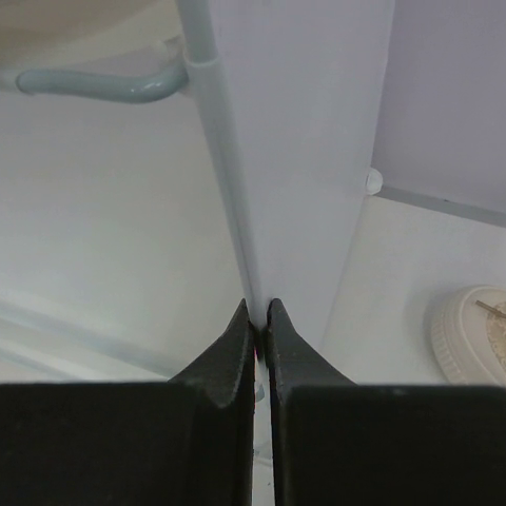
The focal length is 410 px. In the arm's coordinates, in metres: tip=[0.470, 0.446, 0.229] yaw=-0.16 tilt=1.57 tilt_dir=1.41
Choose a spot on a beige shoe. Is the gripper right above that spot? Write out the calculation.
Beige shoe: pixel (494, 337)
Going straight down, the gripper lands at: (261, 310)
Error right in the image ≈ 0.156 m
Error up in the image ≈ 0.062 m (as if seen from straight overhead; perspective puts the point's pixel below the landing spot)
Image right, in the arm's axes = (cos(yaw), sin(yaw)) = (cos(-0.16), sin(-0.16)) = (0.987, -0.159)
Image up, in the arm's axes = (-sin(yaw), cos(yaw)) = (0.159, 0.987)
Move = error right · image right + error up · image up = 0.156 · (0.987, -0.159) + 0.062 · (0.159, 0.987) = (0.164, 0.036) m
New position = tip + move = (0.470, 0.446) + (0.164, 0.036) = (0.634, 0.482) m
Distance to move = √(0.164² + 0.036²) = 0.168 m
Lined up (within 0.02 m)? 0.168 ≥ 0.02, so no
